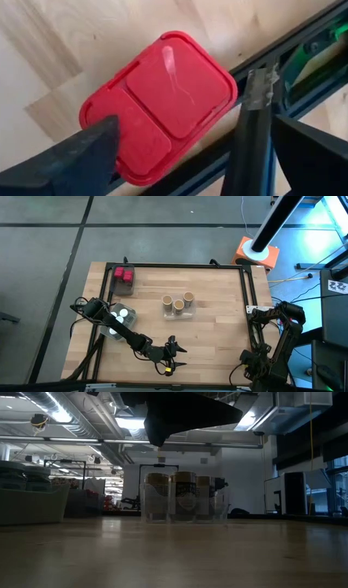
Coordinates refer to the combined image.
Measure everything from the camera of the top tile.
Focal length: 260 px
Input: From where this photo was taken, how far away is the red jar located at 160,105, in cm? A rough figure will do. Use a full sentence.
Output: The estimated depth of the red jar located at 160,105 from the camera is 12 cm.
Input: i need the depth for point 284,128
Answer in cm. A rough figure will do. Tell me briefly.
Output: Along the camera's viewing axis, point 284,128 is 11 cm out.
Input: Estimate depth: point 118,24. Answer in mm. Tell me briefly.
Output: Point 118,24 has a depth from the camera of 177 mm.
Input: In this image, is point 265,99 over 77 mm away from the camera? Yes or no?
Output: Yes.
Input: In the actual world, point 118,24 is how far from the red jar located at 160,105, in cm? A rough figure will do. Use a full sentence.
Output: A straight line from point 118,24 to the red jar located at 160,105 would be 9 cm long.
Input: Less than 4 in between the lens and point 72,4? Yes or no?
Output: No.
